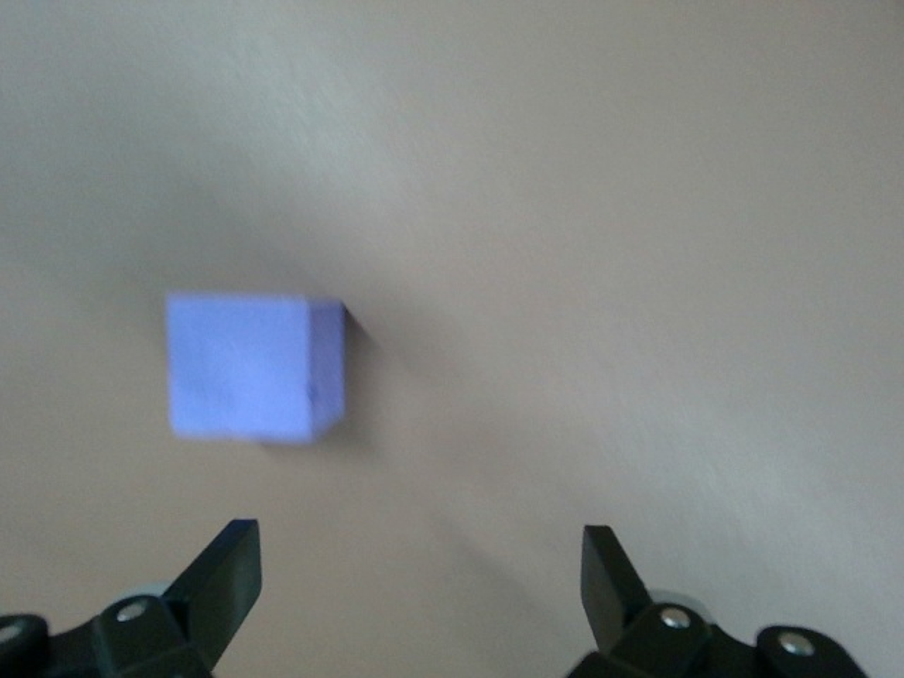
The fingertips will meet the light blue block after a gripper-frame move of 7.3 centimeters to the left, 5.0 centimeters up and 6.7 centimeters forward.
